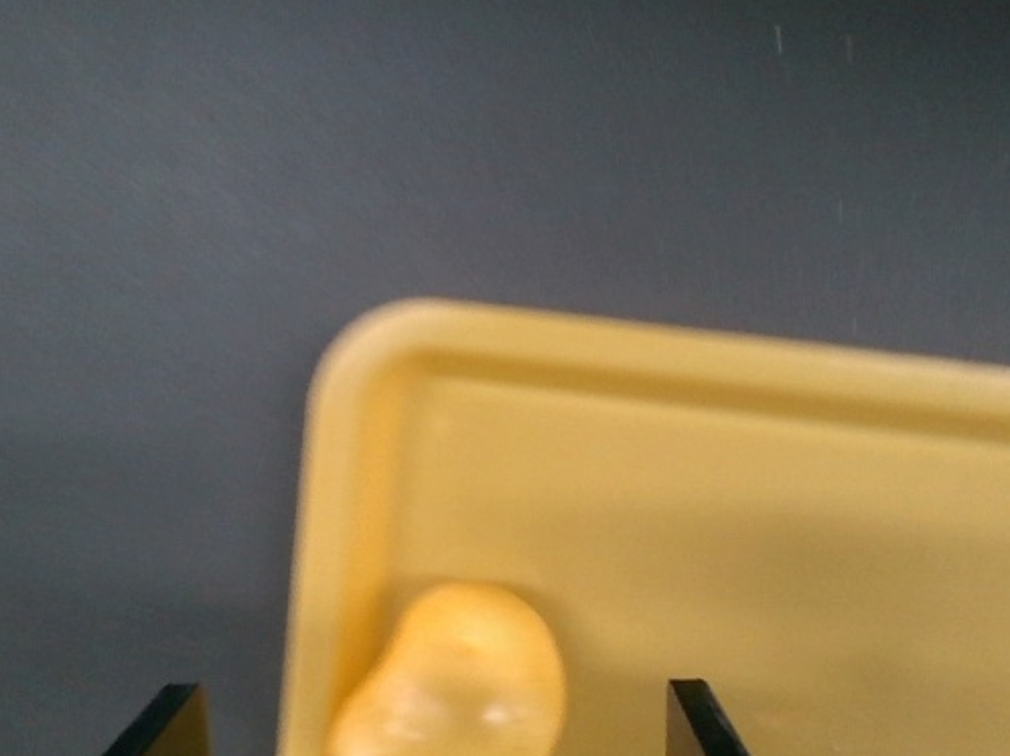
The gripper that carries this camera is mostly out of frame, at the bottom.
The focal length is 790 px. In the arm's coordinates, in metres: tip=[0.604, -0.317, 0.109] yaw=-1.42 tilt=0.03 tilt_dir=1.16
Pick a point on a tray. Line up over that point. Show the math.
Tray: at (877, 544)
Spot straight below the gripper: (462, 613)
Gap right in the image: about 0.145 m
Gap up in the image: about 0.012 m
Image right, in the arm's axes = (cos(yaw), sin(yaw)) = (cos(-1.42), sin(-1.42)) = (0.150, -0.989)
Image up, in the arm's axes = (-sin(yaw), cos(yaw)) = (0.989, 0.150)
Move = gap right * image right + gap up * image up = 0.145 * (0.150, -0.989) + 0.012 * (0.989, 0.150) = (0.034, -0.142) m
Target = tip + move = (0.604, -0.317) + (0.034, -0.142) = (0.638, -0.459) m
Length of the move = sqrt(0.034^2 + (-0.142)^2) = 0.146 m
Lined up already (within 0.02 m)? 0.146 >= 0.02, so no
